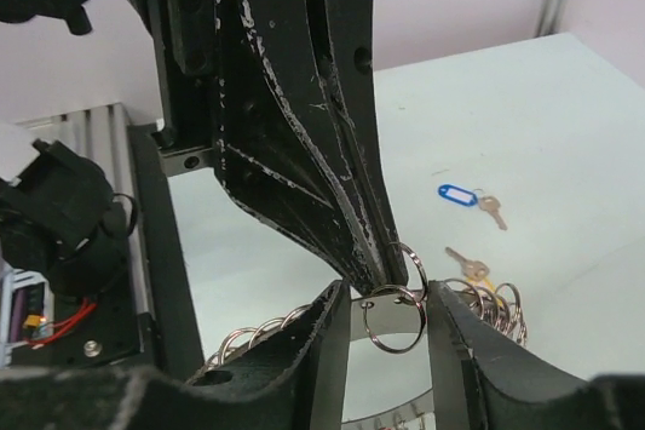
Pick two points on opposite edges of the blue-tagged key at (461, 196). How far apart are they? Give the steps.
Real size: about 4.8 cm
Edge pixels: (438, 188), (476, 201)
Size in the image = sqrt((476 - 438)^2 + (201 - 188)^2) = 40 px
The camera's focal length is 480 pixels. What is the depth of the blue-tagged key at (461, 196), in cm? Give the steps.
Distance = focal length * real size / size in the image = 480 * 4.8 / 40 = 57.6 cm
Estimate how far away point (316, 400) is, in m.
0.08
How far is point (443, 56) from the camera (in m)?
0.83
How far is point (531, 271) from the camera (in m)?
0.50
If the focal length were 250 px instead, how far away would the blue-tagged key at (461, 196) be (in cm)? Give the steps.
Distance = focal length * real size / size in the image = 250 * 4.8 / 40 = 30.0 cm
